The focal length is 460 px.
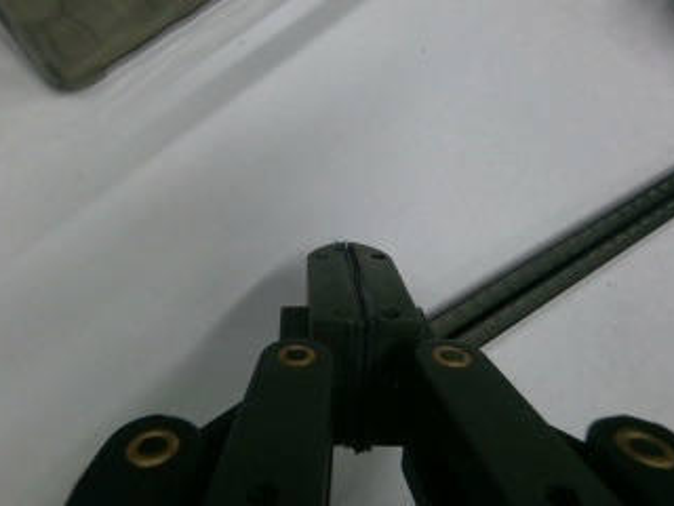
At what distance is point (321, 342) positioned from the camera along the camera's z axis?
0.077m

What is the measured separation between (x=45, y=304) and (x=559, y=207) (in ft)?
0.458

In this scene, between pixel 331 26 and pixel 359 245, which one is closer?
pixel 359 245

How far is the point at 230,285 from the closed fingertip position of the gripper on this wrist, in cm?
2.9

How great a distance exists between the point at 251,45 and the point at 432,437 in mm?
125

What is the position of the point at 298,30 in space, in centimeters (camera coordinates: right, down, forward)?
(-1.3, -7.1, 14.5)

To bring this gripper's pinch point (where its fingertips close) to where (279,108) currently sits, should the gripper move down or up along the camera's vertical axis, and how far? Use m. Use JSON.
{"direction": "up", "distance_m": 0.050}

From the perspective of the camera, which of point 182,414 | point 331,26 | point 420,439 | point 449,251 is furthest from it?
point 331,26

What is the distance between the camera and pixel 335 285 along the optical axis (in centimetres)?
8.6

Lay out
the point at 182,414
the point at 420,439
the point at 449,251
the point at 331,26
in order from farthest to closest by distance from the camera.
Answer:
the point at 331,26, the point at 449,251, the point at 182,414, the point at 420,439

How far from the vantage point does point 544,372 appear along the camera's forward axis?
0.117 m

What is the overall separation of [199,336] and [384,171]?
0.067m

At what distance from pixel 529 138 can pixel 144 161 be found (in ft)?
0.369

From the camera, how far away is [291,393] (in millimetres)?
62

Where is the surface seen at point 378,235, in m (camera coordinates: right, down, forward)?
(0.011, -0.005, 0.125)

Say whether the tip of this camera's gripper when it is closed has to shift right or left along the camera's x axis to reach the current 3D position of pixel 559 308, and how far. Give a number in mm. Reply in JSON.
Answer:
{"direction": "right", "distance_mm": 56}

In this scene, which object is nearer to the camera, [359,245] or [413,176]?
[359,245]

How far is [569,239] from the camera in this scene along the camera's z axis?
0.426ft

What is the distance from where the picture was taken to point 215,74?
13.6 centimetres

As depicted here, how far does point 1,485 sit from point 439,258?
11.6 cm

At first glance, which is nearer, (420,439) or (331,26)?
(420,439)

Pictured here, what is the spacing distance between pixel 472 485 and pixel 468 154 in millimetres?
102

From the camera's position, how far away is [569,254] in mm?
129

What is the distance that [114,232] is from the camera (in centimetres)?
11.6

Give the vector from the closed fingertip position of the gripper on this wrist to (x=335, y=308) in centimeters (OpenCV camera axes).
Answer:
(-0.2, 0.2, -3.4)

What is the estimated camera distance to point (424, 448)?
0.224ft

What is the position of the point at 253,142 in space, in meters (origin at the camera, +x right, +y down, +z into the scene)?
(-0.024, -0.032, 0.130)
